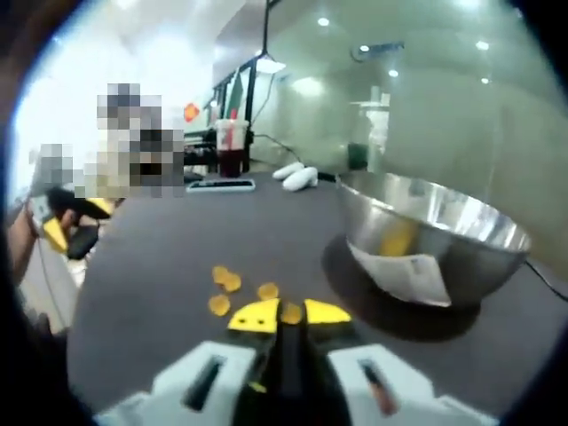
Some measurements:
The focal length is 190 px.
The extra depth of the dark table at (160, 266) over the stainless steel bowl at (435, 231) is 86 millimetres.
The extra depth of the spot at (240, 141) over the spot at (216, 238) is 312 millimetres.
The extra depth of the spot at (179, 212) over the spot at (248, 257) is 93 millimetres.
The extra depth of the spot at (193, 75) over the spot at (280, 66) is 1051 millimetres.
